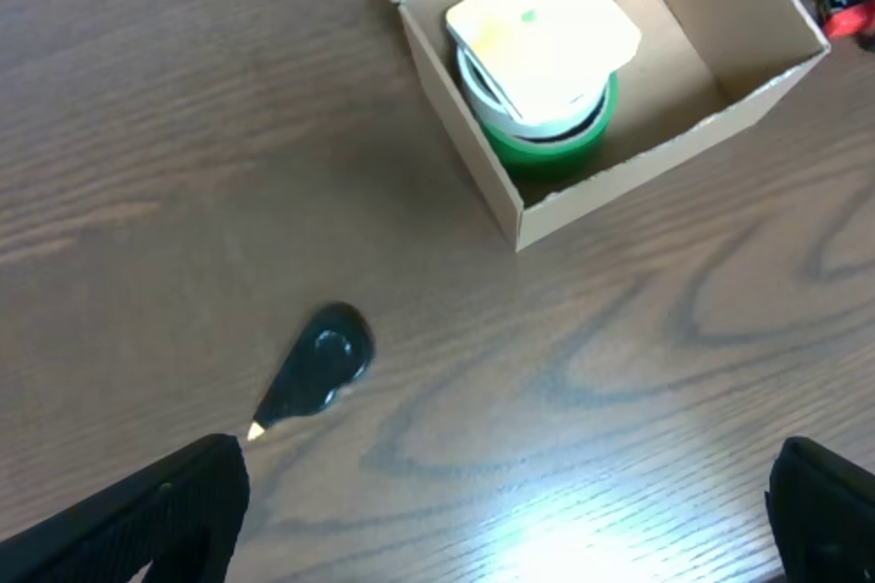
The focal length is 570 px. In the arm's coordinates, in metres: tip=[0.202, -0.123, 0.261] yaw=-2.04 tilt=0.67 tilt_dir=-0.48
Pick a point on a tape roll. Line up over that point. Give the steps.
Tape roll: pixel (489, 109)
Going straight down, the gripper lands at: (494, 411)
Gap right in the image ≈ -0.005 m
Gap up in the image ≈ 0.163 m
Image right, in the arm's axes = (cos(yaw), sin(yaw)) = (cos(-2.04), sin(-2.04)) = (-0.452, -0.892)
Image up, in the arm's axes = (-sin(yaw), cos(yaw)) = (0.892, -0.452)
Move = gap right · image right + gap up · image up = -0.005 · (-0.452, -0.892) + 0.163 · (0.892, -0.452) = (0.148, -0.069) m
Goal = tip + move = (0.202, -0.123) + (0.148, -0.069) = (0.350, -0.192) m
Distance to move = √(0.148² + (-0.069)²) = 0.163 m
Lined up before moving (within 0.02 m)? 0.163 ≥ 0.02, so no
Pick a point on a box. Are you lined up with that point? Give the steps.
Box: pixel (731, 46)
Going straight down, the gripper lands at: (494, 411)
Gap right in the image ≈ 0.150 m
Gap up in the image ≈ 0.233 m
Image right, in the arm's axes = (cos(yaw), sin(yaw)) = (cos(-2.04), sin(-2.04)) = (-0.452, -0.892)
Image up, in the arm's axes = (-sin(yaw), cos(yaw)) = (0.892, -0.452)
Move = gap right · image right + gap up · image up = 0.150 · (-0.452, -0.892) + 0.233 · (0.892, -0.452) = (0.140, -0.239) m
Goal = tip + move = (0.202, -0.123) + (0.140, -0.239) = (0.342, -0.362) m
Distance to move = √(0.140² + (-0.239)²) = 0.277 m
Lined up (within 0.02 m)? 0.277 ≥ 0.02, so no
